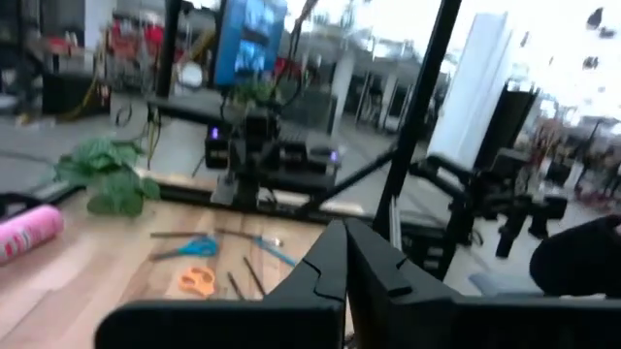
[request] How far into the scene is the spot at pixel x=572, y=144, counting from the camera?
A. 26 feet
B. 15 feet
[reply] B.
[request] What's the depth to the spot at pixel x=274, y=253? In feet, please. No need to be exact.
[reply] 2 feet
[request] Using depth, how far is the spot at pixel x=543, y=114 from the spot at pixel x=451, y=223?
A. 29 feet
B. 53 feet
C. 16 feet
D. 9 feet
[reply] C.
